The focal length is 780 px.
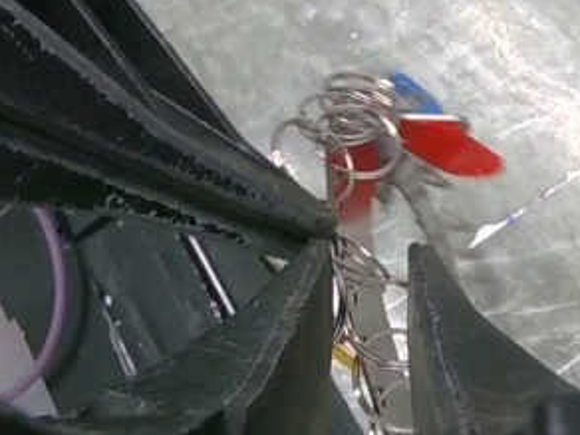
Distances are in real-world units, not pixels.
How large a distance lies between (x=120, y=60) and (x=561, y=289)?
0.304 m

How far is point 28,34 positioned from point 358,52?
0.356 meters

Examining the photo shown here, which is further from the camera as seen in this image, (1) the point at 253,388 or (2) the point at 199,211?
(2) the point at 199,211

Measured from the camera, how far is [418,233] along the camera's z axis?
432mm

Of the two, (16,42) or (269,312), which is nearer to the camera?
(269,312)

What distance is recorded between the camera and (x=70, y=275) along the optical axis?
51.2 cm

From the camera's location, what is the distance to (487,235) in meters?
0.417

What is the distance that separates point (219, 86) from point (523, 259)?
22.1 cm

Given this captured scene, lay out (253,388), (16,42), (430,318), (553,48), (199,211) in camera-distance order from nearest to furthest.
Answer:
(253,388) → (430,318) → (16,42) → (199,211) → (553,48)

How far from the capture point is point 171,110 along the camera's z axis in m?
0.164

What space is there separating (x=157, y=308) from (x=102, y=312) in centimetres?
3.7

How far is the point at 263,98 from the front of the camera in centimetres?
48.9

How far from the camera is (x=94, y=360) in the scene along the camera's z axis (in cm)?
49.4

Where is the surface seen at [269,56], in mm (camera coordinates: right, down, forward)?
(-12, -102, 494)

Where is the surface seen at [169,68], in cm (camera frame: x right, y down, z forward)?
(-2.7, -3.4, 17.9)

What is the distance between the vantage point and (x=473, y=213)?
0.422 metres

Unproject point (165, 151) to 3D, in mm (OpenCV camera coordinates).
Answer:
(-22, -12, 144)

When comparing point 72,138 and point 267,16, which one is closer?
point 72,138

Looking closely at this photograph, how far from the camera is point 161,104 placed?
6.34 inches

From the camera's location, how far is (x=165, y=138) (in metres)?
0.143

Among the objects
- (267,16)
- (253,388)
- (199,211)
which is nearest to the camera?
(253,388)

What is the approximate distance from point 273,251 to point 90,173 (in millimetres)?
39
